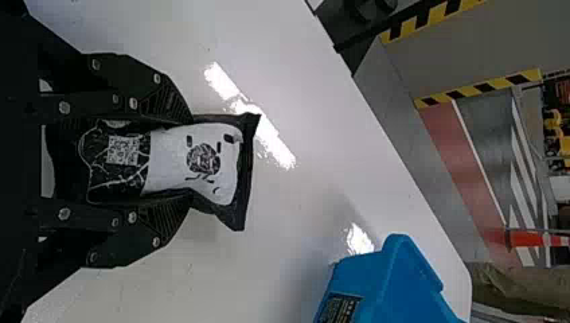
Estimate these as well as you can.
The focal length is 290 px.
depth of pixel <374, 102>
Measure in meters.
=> 1.985 meters
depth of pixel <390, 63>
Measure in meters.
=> 2.219 meters
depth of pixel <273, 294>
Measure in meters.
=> 0.254 meters
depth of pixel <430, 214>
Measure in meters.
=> 0.490 meters
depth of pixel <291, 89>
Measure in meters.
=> 0.299 meters
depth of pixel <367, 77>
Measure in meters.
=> 1.959 meters
